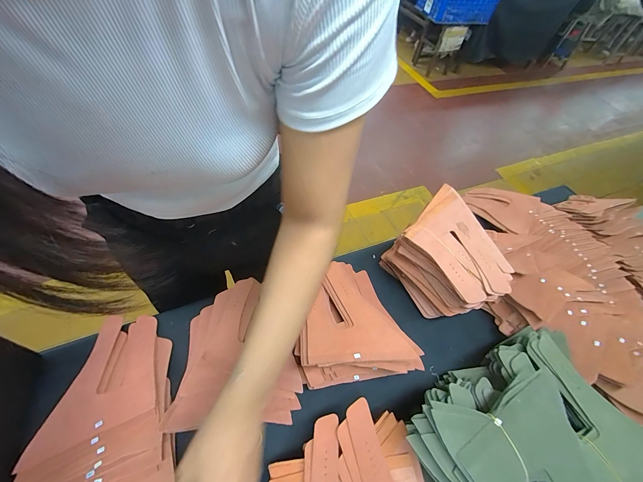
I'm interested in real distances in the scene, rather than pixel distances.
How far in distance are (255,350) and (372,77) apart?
25.7 cm

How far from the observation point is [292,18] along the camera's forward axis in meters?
0.146

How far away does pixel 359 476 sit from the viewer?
0.987 ft

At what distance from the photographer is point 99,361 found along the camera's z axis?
404mm

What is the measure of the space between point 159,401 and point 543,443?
0.453 m

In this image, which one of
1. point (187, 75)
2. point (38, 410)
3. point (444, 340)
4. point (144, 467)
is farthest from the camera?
point (444, 340)

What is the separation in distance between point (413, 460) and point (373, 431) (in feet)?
0.170

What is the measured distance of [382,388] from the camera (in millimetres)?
449

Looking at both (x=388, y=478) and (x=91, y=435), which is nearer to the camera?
(x=388, y=478)

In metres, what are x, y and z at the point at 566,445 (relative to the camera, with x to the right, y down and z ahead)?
(0.248, 0.208, 0.281)

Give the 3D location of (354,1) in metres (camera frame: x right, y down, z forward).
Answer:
(0.018, -0.127, 0.147)

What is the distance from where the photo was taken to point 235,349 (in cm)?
42.1

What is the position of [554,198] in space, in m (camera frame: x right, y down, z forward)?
(0.646, -0.117, 0.772)

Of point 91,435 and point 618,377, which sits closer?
point 91,435

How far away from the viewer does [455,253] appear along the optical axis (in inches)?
17.07

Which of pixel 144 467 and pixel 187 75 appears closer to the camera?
pixel 187 75

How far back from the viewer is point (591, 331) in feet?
1.444

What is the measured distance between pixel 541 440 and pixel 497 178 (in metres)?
2.151

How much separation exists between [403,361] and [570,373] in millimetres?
223

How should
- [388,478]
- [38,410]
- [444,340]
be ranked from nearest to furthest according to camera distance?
[388,478]
[38,410]
[444,340]

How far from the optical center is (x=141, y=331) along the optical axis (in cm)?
43.7

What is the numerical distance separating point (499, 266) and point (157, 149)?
1.526 ft

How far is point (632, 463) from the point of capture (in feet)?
1.099
